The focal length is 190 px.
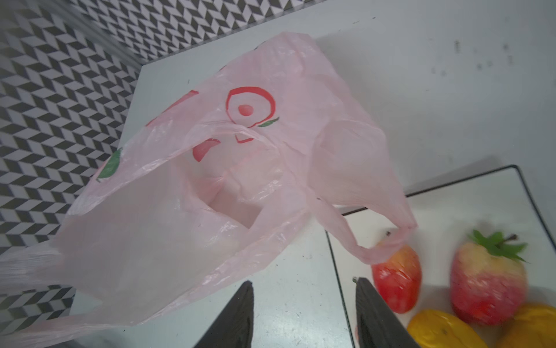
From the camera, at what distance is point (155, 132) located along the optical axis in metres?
0.21

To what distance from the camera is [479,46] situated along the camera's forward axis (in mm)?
268

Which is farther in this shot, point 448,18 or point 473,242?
point 448,18

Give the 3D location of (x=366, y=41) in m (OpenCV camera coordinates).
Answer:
(0.133, -0.217, 0.334)

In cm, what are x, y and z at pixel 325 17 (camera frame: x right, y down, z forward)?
(7.0, -29.2, 38.0)

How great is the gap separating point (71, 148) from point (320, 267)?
69.4 cm

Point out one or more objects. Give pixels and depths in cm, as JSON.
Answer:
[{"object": "strawberries", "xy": [397, 280], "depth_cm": 19.3}]

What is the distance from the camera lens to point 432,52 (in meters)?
0.29

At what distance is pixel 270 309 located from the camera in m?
0.28

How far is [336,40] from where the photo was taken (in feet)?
1.17

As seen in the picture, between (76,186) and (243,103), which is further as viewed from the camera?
(76,186)

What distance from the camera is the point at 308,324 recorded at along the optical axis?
0.843ft

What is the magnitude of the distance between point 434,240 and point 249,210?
0.853 feet

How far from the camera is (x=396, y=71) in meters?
0.30

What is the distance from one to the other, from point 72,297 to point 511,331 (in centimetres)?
82.7

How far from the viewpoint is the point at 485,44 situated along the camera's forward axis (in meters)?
0.27

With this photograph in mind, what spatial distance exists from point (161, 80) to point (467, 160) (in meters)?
0.66

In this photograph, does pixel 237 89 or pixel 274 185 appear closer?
pixel 237 89
